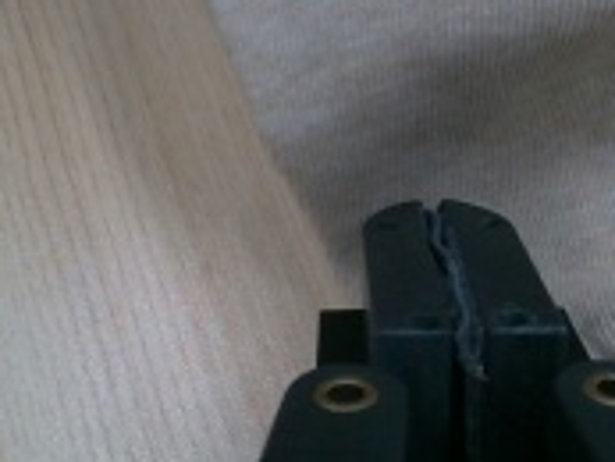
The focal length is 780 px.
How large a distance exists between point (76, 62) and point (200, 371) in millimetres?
63

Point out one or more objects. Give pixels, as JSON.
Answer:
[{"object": "flat sock", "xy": [609, 15]}]

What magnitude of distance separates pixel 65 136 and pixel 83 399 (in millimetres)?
46

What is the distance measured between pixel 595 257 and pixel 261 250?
1.97 inches

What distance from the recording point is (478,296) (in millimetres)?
69

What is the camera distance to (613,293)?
10.1cm

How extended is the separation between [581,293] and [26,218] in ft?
0.287

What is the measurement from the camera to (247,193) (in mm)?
126

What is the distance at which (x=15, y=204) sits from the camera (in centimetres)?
13.1

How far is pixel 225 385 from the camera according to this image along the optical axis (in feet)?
0.374

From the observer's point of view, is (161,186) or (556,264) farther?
(161,186)

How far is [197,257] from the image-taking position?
4.84 inches

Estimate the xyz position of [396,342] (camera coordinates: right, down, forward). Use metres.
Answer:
(0.008, 0.010, 0.067)

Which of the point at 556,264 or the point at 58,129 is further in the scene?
the point at 58,129

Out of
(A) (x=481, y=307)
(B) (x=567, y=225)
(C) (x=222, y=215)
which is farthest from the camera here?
(C) (x=222, y=215)

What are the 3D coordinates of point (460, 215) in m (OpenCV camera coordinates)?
(0.017, -0.002, 0.086)

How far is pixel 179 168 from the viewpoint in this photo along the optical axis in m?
0.130

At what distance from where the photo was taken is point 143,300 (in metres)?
0.121
